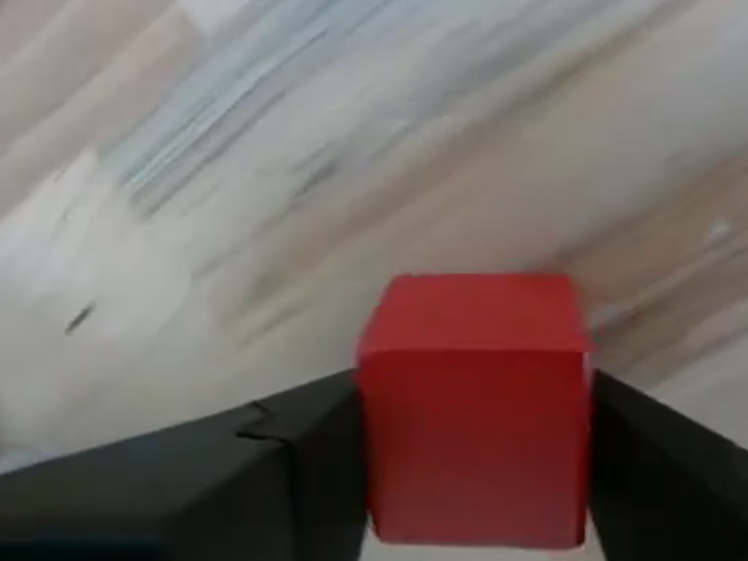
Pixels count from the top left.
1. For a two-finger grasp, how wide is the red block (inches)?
About 1.1 inches.
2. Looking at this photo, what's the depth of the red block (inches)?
3.2 inches or so.
